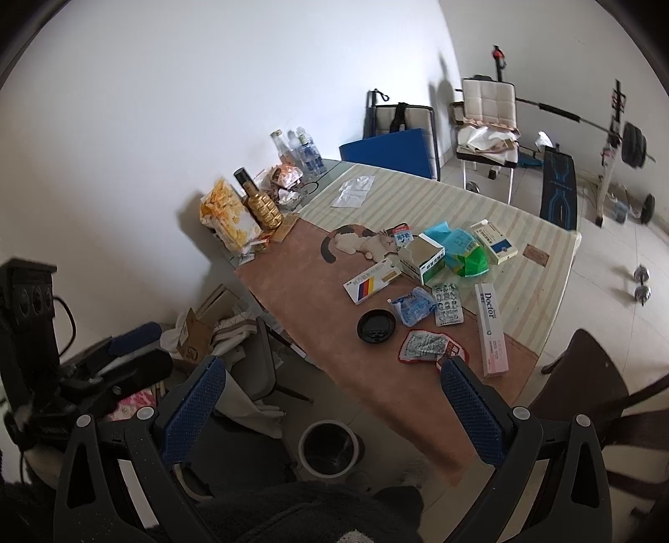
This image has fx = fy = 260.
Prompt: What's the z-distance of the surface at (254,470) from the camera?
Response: ~82.7 cm.

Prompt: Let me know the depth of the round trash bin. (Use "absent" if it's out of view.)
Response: ~97.6 cm.

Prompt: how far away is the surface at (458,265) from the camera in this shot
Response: ~57.4 cm.

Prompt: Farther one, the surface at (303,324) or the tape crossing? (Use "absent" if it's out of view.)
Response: absent

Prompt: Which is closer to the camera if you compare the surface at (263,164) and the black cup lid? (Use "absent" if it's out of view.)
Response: The black cup lid.

